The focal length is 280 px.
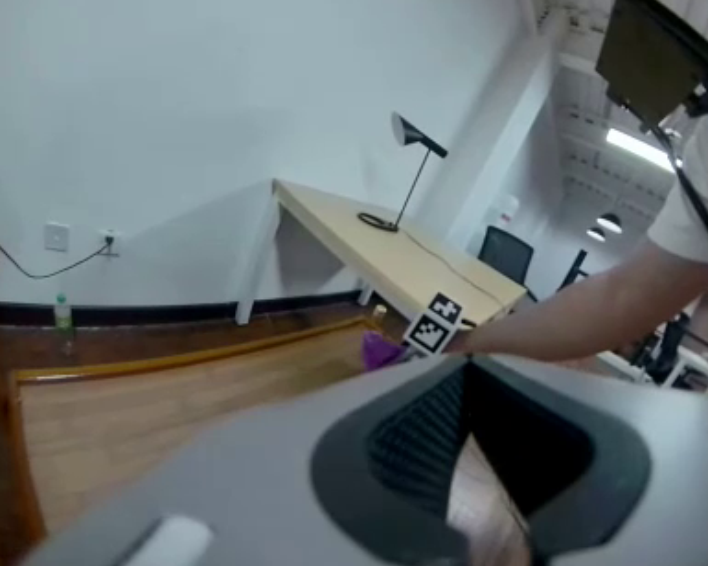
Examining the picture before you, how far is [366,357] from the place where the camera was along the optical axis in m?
0.529

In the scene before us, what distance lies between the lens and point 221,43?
2.300 feet

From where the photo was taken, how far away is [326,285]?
172.9cm

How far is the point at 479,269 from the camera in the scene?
3.927ft

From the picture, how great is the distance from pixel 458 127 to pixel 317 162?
1051 millimetres

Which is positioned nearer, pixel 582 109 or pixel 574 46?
pixel 574 46

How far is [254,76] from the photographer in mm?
826

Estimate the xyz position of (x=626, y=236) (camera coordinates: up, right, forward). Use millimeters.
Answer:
(593, 4646, 3264)

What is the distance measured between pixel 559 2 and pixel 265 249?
8.878 feet

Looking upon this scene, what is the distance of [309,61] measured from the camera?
0.875m

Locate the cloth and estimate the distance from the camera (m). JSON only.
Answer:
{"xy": [385, 351], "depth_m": 0.517}

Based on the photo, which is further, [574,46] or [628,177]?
[628,177]

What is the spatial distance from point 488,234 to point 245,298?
5.220 ft

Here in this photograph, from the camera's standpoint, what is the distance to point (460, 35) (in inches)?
42.20

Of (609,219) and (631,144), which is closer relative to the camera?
(631,144)

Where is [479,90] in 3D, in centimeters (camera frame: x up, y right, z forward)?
(129.0, 77.6, 143.2)

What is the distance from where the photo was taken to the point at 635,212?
3071 mm

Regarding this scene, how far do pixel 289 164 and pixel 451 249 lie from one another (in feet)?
2.854
